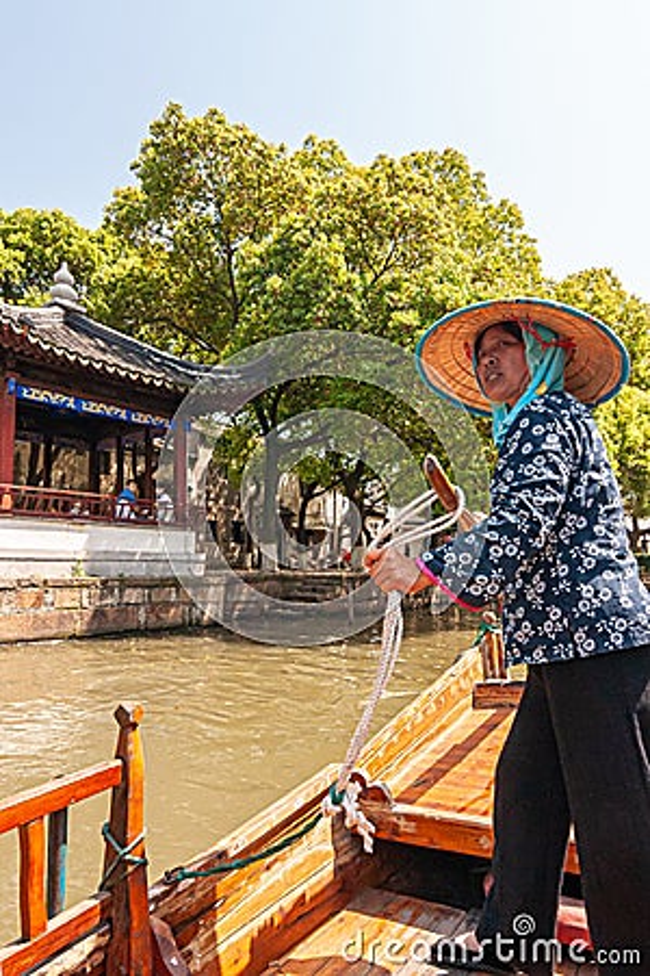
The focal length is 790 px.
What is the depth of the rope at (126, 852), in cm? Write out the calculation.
Edge pixels: (106, 821), (106, 890)
Real size ≈ 13.5 cm
Size in pixels = 890 − 821 = 69 px
Distance from the camera = focal length × real size ÷ size in pixels = 790 × 13.5 ÷ 69 = 154.6 cm
